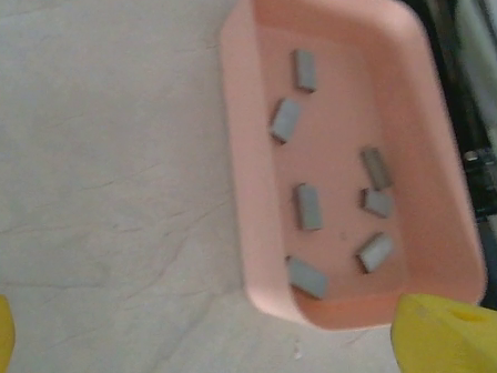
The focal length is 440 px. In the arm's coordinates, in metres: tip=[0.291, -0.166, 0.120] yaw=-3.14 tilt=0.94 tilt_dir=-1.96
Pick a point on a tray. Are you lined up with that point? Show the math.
Tray: at (233, 108)
Spot straight below the gripper: (86, 324)
Offset right in the image ≈ 0.063 m
Offset up in the image ≈ 0.106 m
Image right, in the arm's axes = (cos(yaw), sin(yaw)) = (cos(-3.14), sin(-3.14)) = (-1.000, -0.002)
Image up, in the arm's axes = (-sin(yaw), cos(yaw)) = (0.002, -1.000)
Move = offset right * image right + offset up * image up = 0.063 * (-1.000, -0.002) + 0.106 * (0.002, -1.000) = (-0.063, -0.106) m
Goal = tip + move = (0.291, -0.166) + (-0.063, -0.106) = (0.228, -0.272) m
Distance to move = sqrt((-0.063)^2 + (-0.106)^2) = 0.123 m
Lined up (within 0.02 m)? 0.123 >= 0.02, so no
